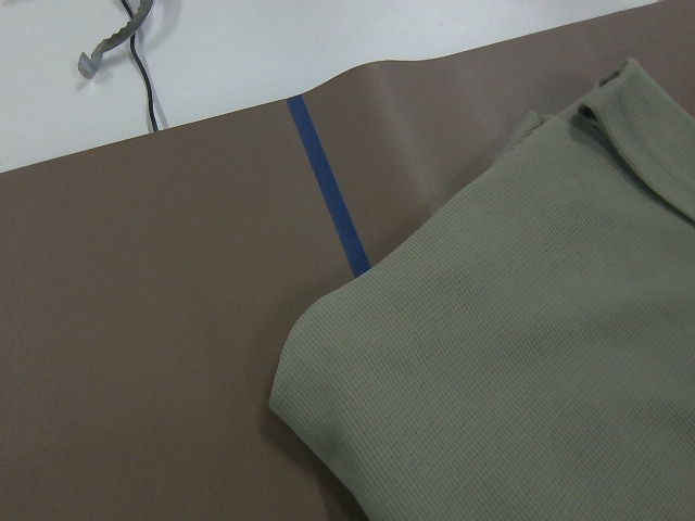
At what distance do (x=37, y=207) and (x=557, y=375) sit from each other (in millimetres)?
293

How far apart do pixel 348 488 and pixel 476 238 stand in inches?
5.70

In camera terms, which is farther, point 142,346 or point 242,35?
point 242,35

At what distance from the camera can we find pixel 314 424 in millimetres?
240

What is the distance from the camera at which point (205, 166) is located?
0.970 ft

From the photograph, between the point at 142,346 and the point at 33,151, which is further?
the point at 33,151

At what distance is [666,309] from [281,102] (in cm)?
24.8

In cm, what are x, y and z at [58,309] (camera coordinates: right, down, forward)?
(-15.0, 2.4, 26.0)

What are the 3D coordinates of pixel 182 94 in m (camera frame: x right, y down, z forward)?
(-0.146, -0.149, 0.446)

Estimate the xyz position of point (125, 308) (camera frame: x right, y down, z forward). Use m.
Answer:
(-0.115, 0.023, 0.261)

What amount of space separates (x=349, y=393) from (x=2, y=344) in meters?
0.176

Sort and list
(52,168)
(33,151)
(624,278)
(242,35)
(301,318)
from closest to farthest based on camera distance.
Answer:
(301,318)
(624,278)
(52,168)
(33,151)
(242,35)

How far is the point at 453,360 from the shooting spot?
252 mm

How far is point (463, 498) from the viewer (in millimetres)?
228

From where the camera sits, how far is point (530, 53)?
337 mm

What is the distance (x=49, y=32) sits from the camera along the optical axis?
467 millimetres

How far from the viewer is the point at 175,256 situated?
10.76 inches

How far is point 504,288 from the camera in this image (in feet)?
0.883

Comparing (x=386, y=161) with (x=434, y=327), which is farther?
(x=386, y=161)

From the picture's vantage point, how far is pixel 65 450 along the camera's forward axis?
23.4cm

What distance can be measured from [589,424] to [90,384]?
0.242m

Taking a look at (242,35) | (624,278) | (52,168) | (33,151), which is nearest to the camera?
(624,278)

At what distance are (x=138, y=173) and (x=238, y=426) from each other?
15.6 cm
